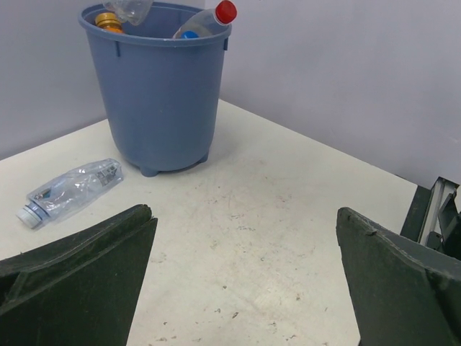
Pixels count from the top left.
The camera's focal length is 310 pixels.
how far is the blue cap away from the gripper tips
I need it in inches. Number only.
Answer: 16.3
